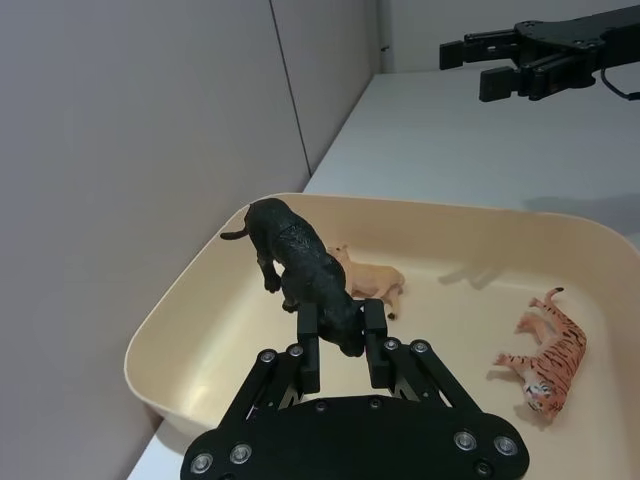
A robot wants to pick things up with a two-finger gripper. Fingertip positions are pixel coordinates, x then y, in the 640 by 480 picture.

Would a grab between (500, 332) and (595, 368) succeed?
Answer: Yes

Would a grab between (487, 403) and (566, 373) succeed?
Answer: No

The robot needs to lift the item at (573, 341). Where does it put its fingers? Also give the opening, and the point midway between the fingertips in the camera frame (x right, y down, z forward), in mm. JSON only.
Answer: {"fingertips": [[499, 330], [595, 371]], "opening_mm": 71, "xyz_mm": [179, 93, 314]}

